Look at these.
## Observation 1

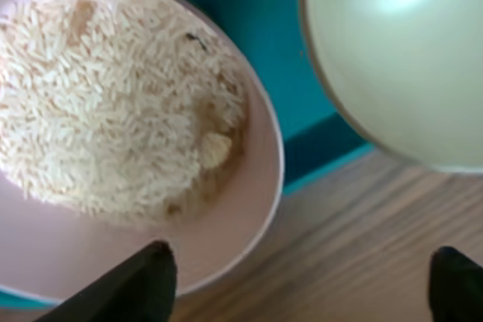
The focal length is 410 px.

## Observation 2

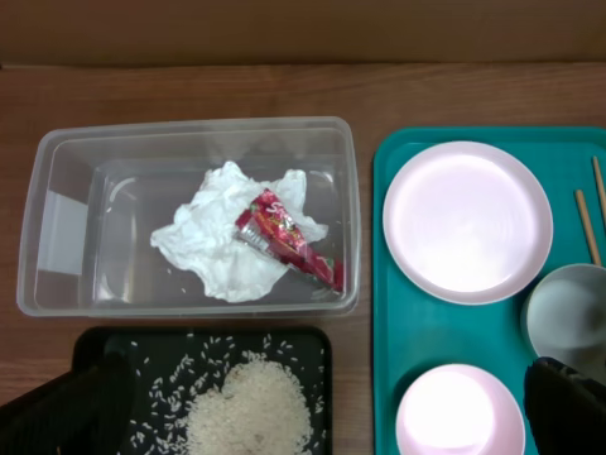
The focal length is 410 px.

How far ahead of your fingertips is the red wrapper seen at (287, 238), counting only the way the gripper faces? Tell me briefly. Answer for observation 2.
The red wrapper seen at (287, 238) is 0.308 m ahead.
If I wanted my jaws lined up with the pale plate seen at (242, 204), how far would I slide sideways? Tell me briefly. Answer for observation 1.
It's 0.021 m left.
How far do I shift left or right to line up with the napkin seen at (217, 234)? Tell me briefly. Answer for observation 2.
0.128 m left, approximately.
